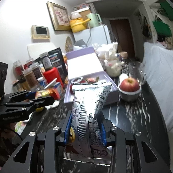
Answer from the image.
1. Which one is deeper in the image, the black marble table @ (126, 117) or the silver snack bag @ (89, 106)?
black marble table
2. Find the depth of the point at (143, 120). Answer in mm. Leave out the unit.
204
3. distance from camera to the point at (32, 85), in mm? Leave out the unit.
374
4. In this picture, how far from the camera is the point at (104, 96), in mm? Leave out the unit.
102
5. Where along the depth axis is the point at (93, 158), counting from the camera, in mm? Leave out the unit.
69
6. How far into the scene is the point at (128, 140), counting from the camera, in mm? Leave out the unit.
60
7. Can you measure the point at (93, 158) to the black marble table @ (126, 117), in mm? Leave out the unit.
215
